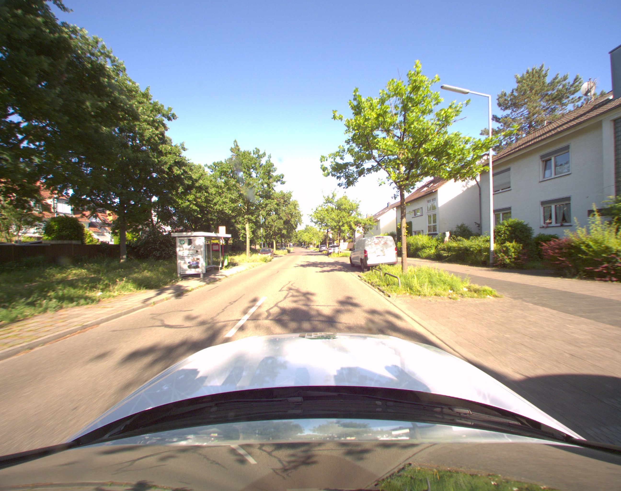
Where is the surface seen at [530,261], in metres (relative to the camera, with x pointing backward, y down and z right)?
(-11.16, 0.84, 10.34)

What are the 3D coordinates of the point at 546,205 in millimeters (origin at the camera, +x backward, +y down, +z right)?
(-14084, -2325, 14018)

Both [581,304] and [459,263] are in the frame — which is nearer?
[581,304]

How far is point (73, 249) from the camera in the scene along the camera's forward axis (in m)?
19.0

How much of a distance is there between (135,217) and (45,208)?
7.10 meters

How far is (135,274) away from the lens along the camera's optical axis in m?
10.9

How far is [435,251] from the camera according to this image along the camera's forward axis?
17.2 meters

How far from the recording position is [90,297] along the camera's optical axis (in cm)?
714

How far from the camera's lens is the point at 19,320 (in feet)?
17.6

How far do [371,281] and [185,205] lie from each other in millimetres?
17337

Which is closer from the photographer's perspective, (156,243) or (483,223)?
(483,223)

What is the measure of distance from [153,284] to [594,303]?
13139 mm

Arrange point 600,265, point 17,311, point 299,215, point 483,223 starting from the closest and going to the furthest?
point 17,311 < point 600,265 < point 483,223 < point 299,215

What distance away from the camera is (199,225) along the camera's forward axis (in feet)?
97.2

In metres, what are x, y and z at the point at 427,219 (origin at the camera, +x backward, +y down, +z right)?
(-27.80, -2.93, 13.50)

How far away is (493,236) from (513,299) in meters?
9.70

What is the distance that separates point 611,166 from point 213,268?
2131 cm

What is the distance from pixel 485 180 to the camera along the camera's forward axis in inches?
739

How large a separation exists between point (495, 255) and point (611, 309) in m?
7.51

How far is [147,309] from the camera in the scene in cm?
659

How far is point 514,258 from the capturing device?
34.8 feet

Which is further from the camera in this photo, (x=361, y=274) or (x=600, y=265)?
(x=361, y=274)

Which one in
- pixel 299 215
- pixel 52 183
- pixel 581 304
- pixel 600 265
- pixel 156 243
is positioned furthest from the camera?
pixel 299 215
